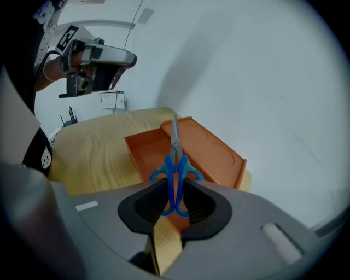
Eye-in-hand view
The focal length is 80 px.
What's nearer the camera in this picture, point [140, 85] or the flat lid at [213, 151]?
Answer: the flat lid at [213, 151]
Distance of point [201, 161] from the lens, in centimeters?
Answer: 17.8 centimetres
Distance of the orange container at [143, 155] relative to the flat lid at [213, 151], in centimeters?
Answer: 19.4 centimetres
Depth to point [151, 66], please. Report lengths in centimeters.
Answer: 53.4 centimetres
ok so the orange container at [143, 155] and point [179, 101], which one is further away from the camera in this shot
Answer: point [179, 101]
